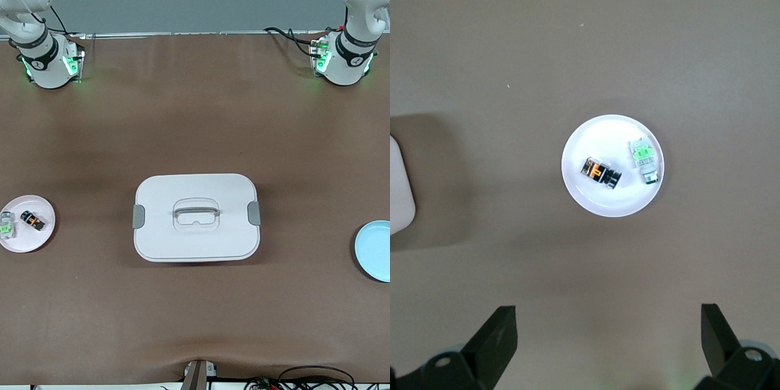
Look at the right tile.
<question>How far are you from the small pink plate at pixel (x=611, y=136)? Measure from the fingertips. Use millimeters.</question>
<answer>438 millimetres</answer>
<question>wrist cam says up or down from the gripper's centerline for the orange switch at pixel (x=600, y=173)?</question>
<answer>up</answer>
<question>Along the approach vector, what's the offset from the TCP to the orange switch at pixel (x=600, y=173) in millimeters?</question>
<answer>393 millimetres</answer>
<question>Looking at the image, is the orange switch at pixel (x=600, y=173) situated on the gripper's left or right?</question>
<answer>left</answer>
